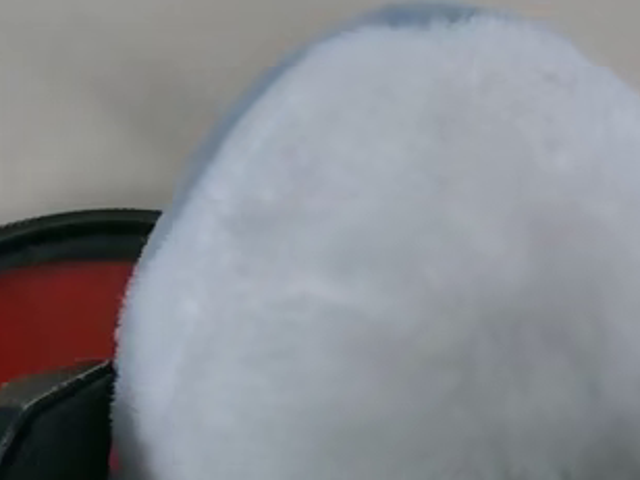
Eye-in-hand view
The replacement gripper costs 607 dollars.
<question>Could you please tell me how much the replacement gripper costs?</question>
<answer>607 dollars</answer>
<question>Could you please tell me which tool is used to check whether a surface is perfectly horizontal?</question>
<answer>A spirit level</answer>
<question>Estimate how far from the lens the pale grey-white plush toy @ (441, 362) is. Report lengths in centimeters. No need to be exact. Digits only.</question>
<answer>8</answer>
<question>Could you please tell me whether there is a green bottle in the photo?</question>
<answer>No, there isn't.</answer>
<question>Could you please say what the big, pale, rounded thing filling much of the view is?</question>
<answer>It is a soft, fluffy white object with a plush surface, though its exact identity isn't clear.</answer>
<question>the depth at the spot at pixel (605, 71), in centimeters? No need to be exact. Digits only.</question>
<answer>9</answer>
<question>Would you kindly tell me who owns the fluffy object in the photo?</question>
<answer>I'm sorry, but the photo can't show who owns it.</answer>
